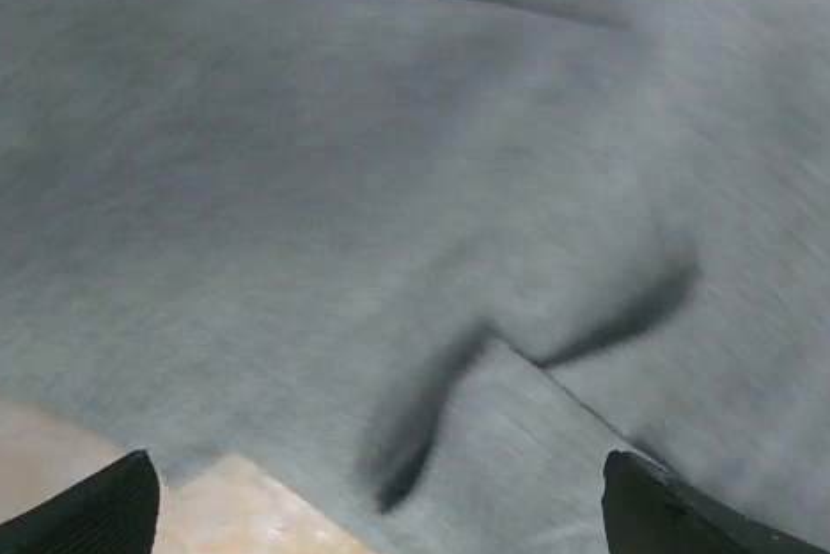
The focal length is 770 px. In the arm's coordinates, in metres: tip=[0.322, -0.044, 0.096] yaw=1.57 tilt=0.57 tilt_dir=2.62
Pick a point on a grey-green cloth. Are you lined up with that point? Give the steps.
Grey-green cloth: at (415, 221)
Going straight down, the gripper lands at: (289, 335)
Offset right in the image ≈ 0.038 m
Offset up in the image ≈ 0.032 m
Image right, in the arm's axes = (cos(yaw), sin(yaw)) = (cos(1.57), sin(1.57)) = (0.001, 1.000)
Image up, in the arm's axes = (-sin(yaw), cos(yaw)) = (-1.000, 0.001)
Move = offset right · image right + offset up · image up = 0.038 · (0.001, 1.000) + 0.032 · (-1.000, 0.001) = (-0.032, 0.038) m
Target = tip + move = (0.322, -0.044) + (-0.032, 0.038) = (0.290, -0.006) m
Length of the move = √((-0.032)² + 0.038²) = 0.050 m
Lined up (within 0.02 m)? 0.050 ≥ 0.02, so no
